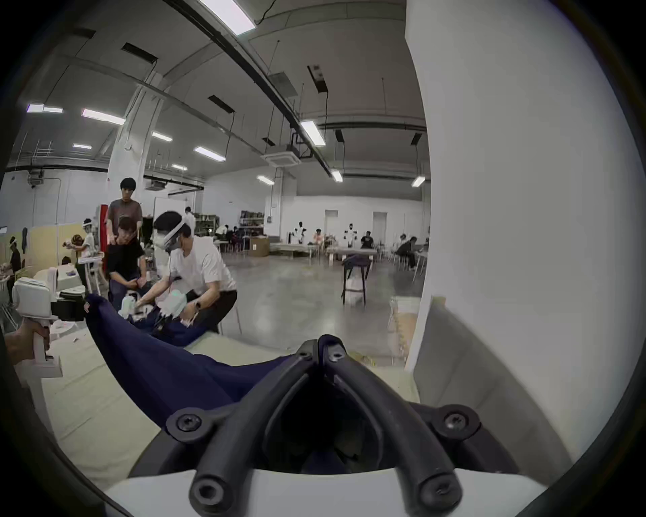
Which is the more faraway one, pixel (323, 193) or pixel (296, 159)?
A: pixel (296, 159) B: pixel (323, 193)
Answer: B: pixel (323, 193)
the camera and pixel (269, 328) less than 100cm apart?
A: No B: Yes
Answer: A: No
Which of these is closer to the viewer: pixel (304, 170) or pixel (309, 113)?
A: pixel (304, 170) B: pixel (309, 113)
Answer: B: pixel (309, 113)
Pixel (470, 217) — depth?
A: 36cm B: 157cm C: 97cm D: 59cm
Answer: D: 59cm
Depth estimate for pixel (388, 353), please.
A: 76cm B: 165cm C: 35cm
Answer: B: 165cm
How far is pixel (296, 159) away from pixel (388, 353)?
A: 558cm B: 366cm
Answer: A: 558cm
